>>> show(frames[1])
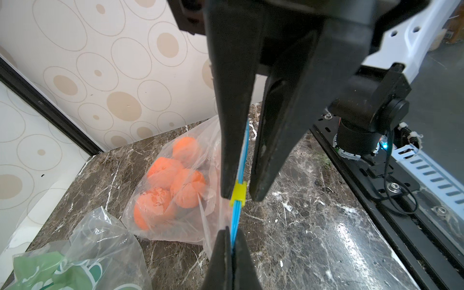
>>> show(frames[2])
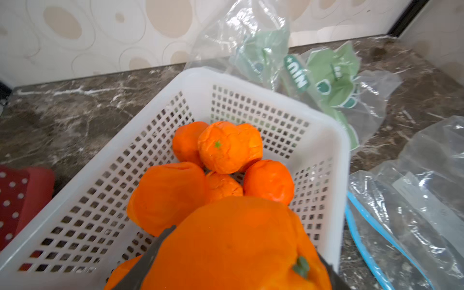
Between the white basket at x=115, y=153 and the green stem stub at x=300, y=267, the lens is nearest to the green stem stub.
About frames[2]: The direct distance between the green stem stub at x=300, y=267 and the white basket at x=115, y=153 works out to 21.0cm.
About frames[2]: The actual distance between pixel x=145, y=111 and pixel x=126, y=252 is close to 18.2cm.
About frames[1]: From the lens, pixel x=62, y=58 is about 44.2cm away.
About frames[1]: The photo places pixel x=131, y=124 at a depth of 59.4cm.
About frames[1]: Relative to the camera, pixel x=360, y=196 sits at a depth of 25.9cm.
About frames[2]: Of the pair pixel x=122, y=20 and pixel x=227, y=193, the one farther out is pixel x=122, y=20.
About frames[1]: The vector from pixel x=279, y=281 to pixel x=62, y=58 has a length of 69.3cm.
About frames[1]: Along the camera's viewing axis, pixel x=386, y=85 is 20.2cm out.
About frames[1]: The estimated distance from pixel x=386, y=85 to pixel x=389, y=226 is 18.0cm.
